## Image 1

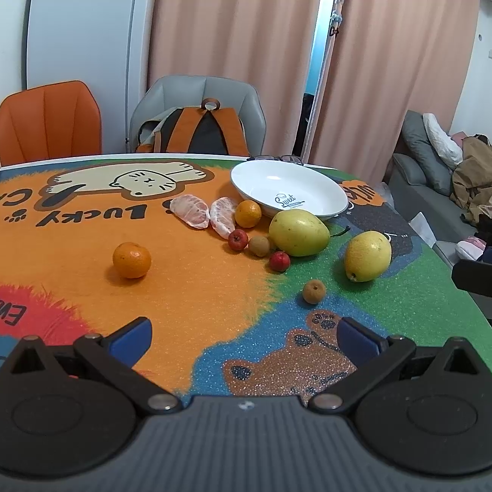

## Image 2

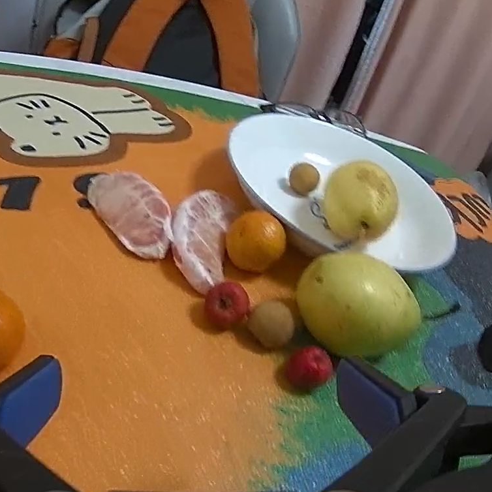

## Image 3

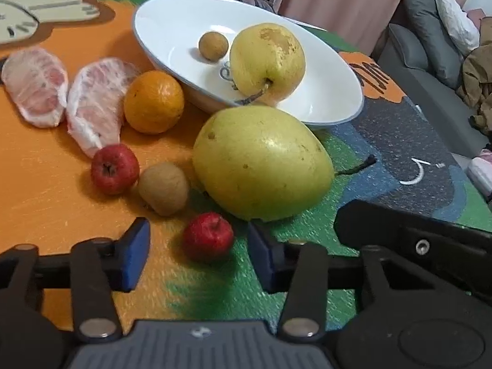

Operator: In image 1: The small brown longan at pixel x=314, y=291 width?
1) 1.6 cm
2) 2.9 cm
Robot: 2
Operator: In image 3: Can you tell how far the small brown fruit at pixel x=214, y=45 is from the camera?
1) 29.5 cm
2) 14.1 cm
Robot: 1
